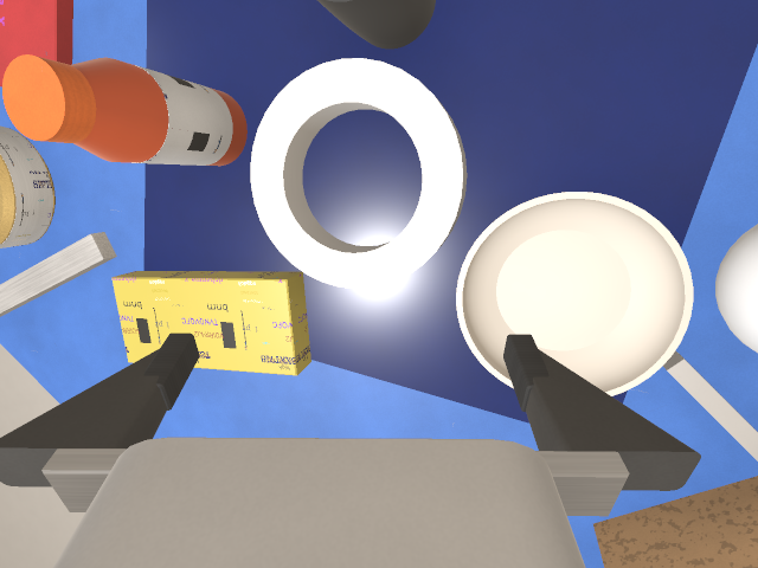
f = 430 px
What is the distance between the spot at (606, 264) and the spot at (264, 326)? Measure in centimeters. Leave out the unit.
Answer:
19.3
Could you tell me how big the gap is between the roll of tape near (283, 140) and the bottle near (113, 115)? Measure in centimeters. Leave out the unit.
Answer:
1.9
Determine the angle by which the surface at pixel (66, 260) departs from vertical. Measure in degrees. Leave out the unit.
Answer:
90
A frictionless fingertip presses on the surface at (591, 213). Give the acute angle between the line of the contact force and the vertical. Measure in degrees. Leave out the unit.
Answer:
42
